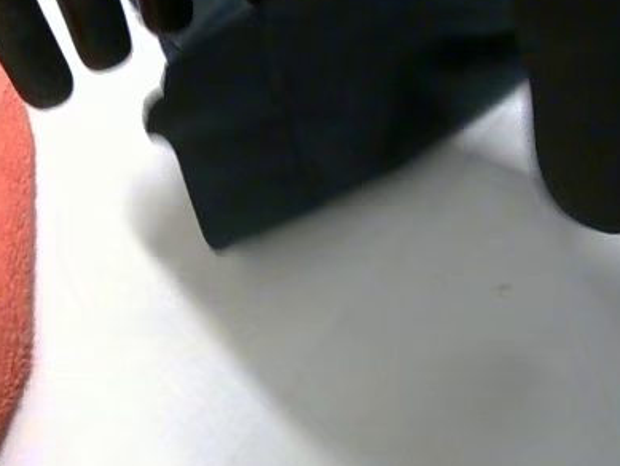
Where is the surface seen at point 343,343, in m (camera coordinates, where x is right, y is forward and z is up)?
(0.007, 0.149, -0.026)

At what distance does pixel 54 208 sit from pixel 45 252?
0.071 feet

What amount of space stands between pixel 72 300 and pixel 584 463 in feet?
0.49

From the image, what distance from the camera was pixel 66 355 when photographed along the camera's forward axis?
0.19 meters

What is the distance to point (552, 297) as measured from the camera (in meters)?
0.14

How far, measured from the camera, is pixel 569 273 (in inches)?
5.50

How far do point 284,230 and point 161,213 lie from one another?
0.05 m

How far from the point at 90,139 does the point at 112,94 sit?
0.02 metres

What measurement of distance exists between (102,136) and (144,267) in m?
0.08

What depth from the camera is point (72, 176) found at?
0.788 feet

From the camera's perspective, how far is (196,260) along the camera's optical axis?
0.595 ft

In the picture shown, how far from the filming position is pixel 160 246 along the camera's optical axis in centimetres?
19.3

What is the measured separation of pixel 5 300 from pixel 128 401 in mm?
69

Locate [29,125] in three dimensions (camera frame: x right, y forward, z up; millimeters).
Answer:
(-131, 279, 50)

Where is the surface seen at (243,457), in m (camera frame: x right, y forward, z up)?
(-0.015, 0.142, -0.049)

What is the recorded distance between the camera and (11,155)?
0.26m

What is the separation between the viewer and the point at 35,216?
0.778 feet

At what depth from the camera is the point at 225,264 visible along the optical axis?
0.17 metres
